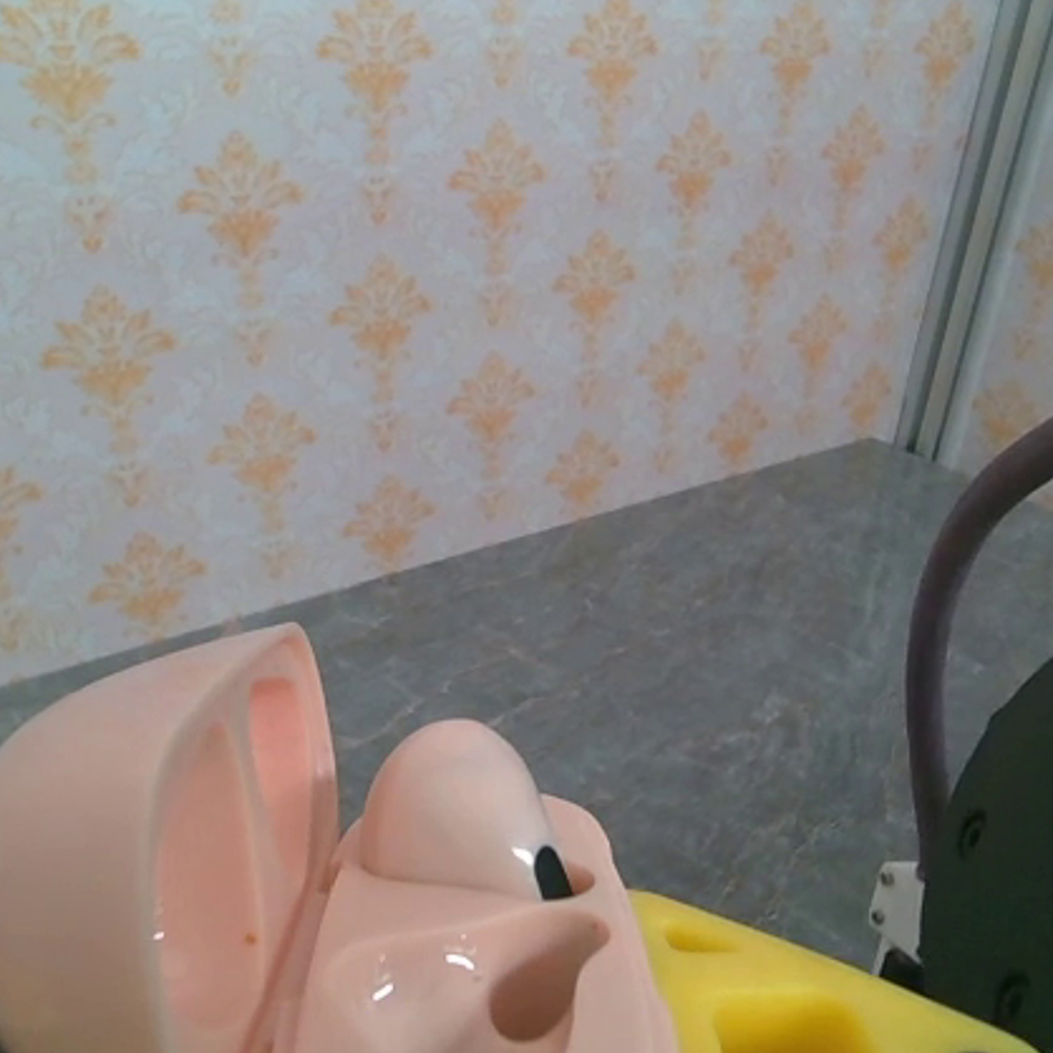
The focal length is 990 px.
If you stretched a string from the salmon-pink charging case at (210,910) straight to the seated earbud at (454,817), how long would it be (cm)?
Around 1.8 cm.
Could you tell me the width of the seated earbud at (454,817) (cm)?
Around 1.3 cm.
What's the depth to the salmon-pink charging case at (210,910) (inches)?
Around 2.6 in.
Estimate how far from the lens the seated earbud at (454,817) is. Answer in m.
Around 0.070 m.
